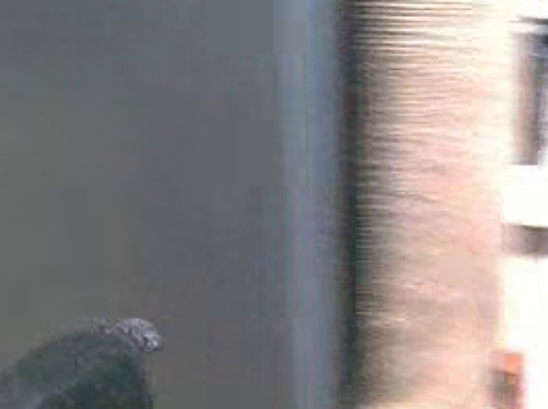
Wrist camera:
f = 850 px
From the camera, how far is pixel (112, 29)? 249 mm.
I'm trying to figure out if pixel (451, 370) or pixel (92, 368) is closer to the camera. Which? Pixel (92, 368).
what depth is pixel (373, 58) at 234 mm.
